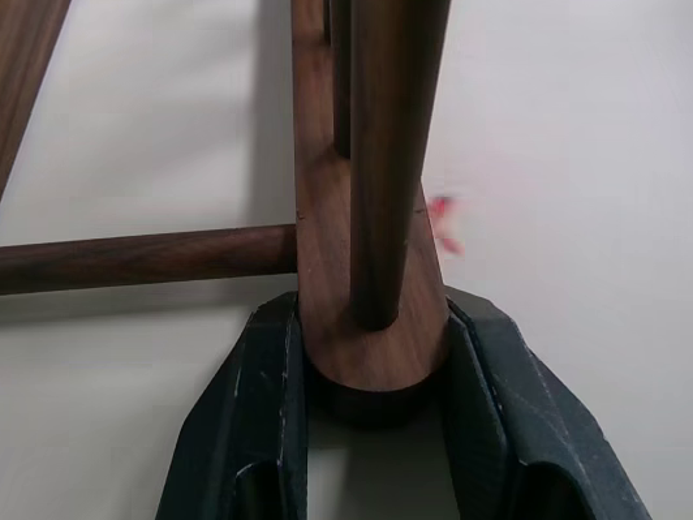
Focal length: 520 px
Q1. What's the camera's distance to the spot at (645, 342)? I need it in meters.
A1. Close to 0.096m.

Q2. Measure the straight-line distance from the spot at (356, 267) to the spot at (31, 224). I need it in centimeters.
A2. It's about 8.5cm.

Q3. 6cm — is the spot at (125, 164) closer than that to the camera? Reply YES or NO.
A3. NO

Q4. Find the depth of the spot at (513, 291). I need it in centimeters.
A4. Roughly 10.2cm.

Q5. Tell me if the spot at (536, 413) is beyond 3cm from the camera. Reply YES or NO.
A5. YES

